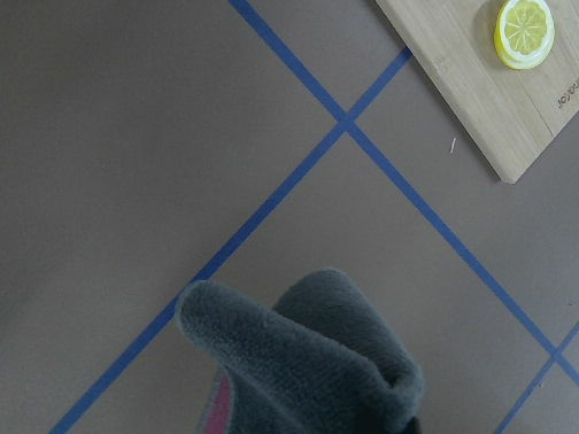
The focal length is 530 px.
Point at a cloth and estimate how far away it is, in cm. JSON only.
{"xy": [303, 354], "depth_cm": 14.2}
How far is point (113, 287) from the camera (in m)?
0.38
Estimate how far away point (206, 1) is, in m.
0.37
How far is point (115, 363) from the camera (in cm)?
39.5
